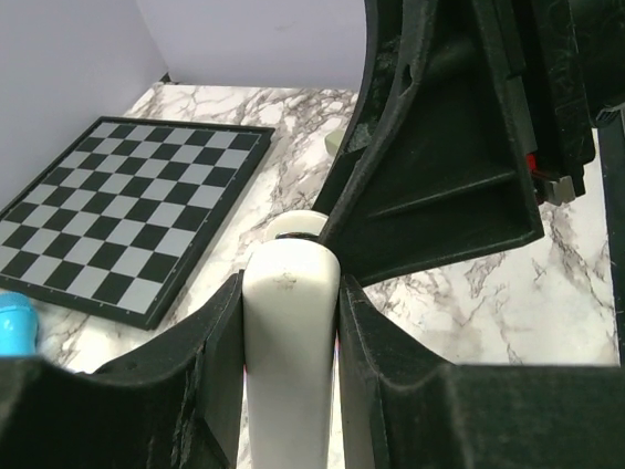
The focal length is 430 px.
| nearest pick (the stapler @ (289, 361), the point at (16, 231)) | the stapler @ (289, 361) |
| the point at (511, 155) or the point at (103, 199) farther away | the point at (103, 199) |
| the stapler @ (289, 361) distance from the point at (179, 200) | 43.2 cm |
| sensor-to-point at (239, 93) distance | 71.3 cm |
| the point at (541, 227) depth value | 13.9 cm |
| the point at (136, 114) depth estimate | 72.7 cm |
| the point at (179, 200) distance to camera | 52.5 cm |
| the point at (541, 227) distance from the point at (511, 155) | 2.7 cm |
